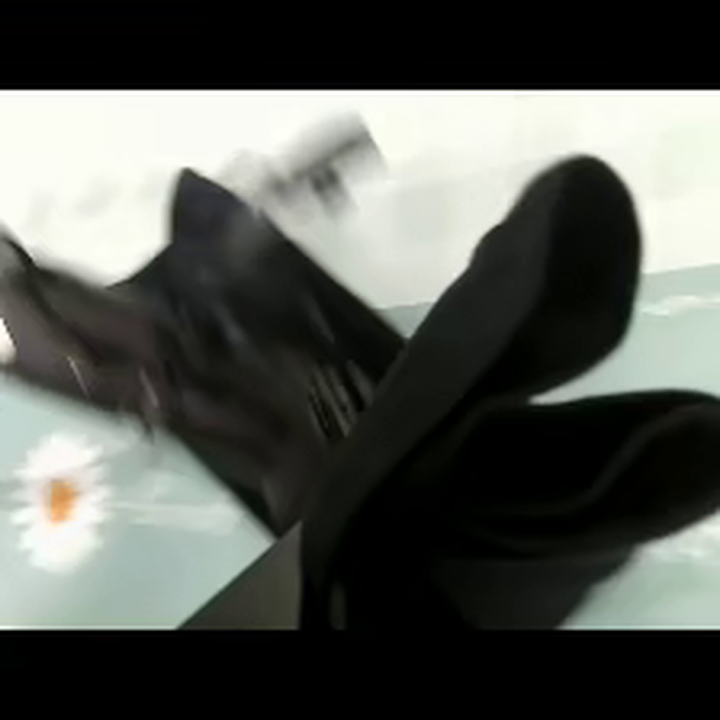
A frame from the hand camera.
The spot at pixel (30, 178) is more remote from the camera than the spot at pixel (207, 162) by 121 mm.
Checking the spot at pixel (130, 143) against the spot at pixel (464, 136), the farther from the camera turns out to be the spot at pixel (130, 143).
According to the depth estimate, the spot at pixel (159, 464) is 575 mm from the camera.
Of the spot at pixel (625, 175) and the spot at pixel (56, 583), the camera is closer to the spot at pixel (625, 175).
